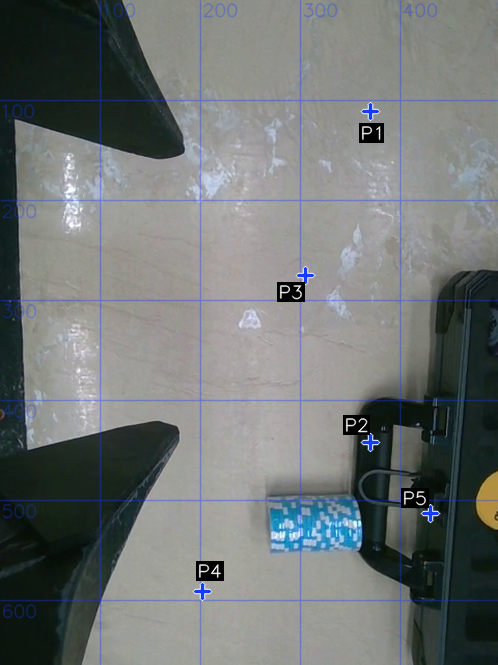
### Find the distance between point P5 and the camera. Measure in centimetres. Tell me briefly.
The estimated depth of point P5 from the camera is 33.0 cm.

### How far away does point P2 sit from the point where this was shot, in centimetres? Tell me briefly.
Point P2 lies at roughly 35.0 cm from the camera.

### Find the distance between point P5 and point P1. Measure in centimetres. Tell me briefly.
The 3D distance between point P5 and point P1 comes to 30.6 cm.

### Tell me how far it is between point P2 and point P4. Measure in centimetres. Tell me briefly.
Straight-line distance, point P2 to point P4: 19.0 cm.

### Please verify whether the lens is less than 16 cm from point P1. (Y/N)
N

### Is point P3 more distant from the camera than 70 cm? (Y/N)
N

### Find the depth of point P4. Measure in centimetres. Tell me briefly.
Seen from the camera, point P4 lies at a depth of 38.3 cm.

